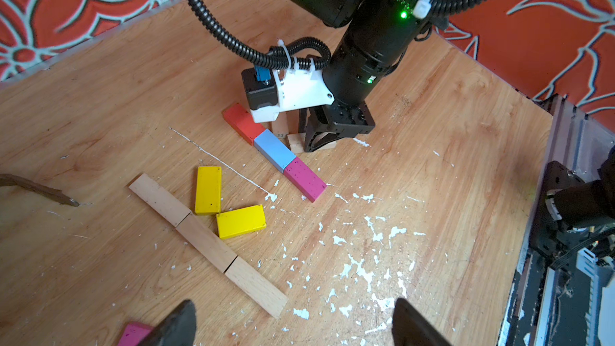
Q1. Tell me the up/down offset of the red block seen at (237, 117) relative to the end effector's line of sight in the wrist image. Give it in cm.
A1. 1.5 up

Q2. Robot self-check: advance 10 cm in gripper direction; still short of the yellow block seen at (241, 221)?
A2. yes

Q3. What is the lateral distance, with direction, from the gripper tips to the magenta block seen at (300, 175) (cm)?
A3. 0.9 to the right

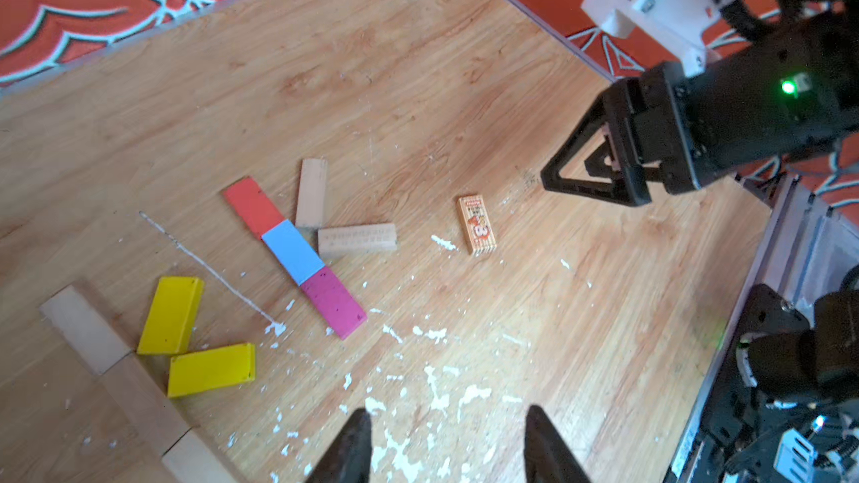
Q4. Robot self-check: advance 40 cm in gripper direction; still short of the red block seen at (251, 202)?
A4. no

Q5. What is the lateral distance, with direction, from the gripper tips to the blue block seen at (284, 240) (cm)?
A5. 15.6 to the left

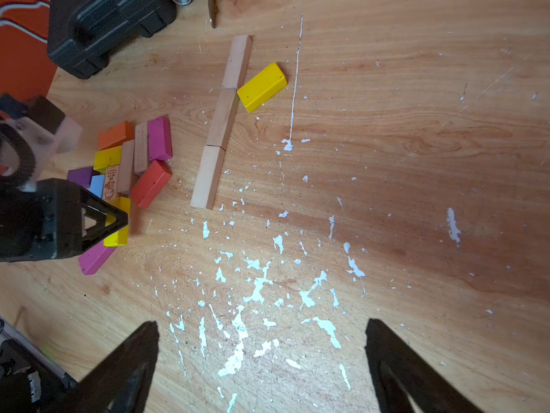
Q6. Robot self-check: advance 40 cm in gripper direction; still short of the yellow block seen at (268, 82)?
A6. no

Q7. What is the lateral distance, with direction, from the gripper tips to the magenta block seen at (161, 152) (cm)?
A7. 14.8 to the left

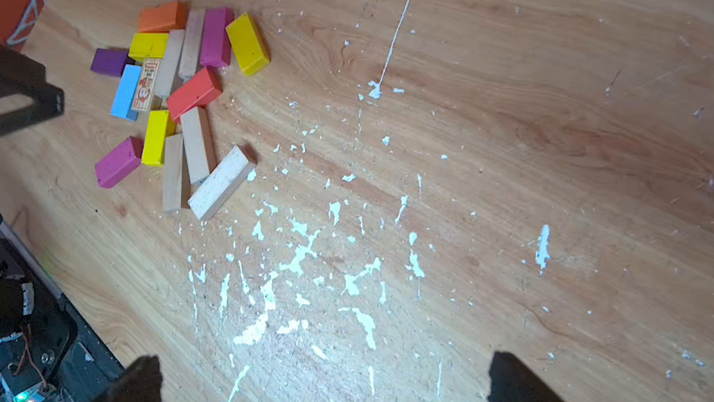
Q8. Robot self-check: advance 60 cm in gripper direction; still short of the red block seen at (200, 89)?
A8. no

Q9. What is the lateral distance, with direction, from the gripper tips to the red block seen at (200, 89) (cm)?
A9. 13.9 to the left

